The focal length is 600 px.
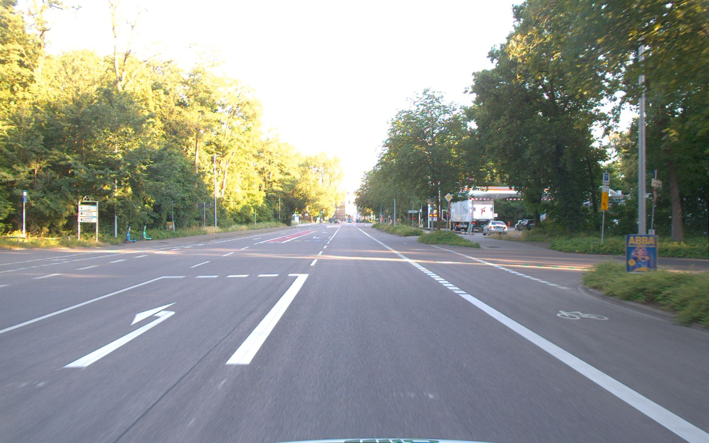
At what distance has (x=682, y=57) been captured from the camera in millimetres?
9901

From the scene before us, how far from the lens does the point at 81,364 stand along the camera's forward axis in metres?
6.33

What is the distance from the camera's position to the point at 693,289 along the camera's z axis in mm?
9670

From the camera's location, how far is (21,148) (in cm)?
3545

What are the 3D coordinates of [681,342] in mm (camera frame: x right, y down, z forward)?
(4259, 1575, 7909)

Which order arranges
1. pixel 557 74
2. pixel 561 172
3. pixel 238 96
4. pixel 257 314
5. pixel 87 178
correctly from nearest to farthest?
pixel 257 314
pixel 557 74
pixel 87 178
pixel 561 172
pixel 238 96

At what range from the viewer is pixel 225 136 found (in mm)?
77256

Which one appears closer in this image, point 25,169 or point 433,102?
point 25,169

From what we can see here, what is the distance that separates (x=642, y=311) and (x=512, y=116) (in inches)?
1361

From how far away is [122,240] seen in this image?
3938cm

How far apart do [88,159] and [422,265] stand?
25.8 metres

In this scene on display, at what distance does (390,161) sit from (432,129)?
12.0 feet

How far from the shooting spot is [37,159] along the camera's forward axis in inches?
1460

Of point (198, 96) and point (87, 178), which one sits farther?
point (198, 96)

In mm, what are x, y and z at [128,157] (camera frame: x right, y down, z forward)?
(-14615, -3638, 37584)

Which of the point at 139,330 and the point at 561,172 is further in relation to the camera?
the point at 561,172

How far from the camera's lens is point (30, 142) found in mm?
35848

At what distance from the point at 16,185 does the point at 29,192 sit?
11.1 feet

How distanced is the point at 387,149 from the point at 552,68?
31.2 metres

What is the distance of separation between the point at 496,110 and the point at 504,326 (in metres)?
34.5

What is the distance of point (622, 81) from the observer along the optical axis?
10.3 metres

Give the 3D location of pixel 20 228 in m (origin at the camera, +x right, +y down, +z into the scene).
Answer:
(-20.61, 0.63, 36.16)

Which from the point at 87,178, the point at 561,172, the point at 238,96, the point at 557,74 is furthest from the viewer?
the point at 238,96
